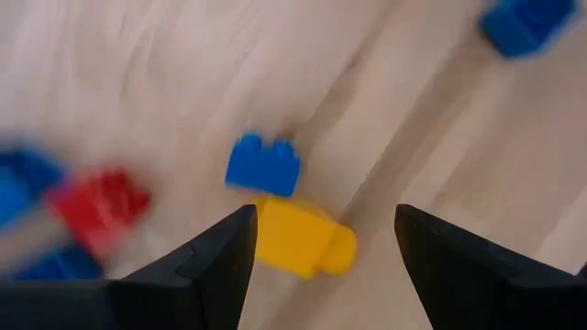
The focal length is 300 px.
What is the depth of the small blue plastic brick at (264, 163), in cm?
13.5
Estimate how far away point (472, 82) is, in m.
0.174
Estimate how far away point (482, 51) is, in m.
0.171
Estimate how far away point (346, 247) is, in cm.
15.3
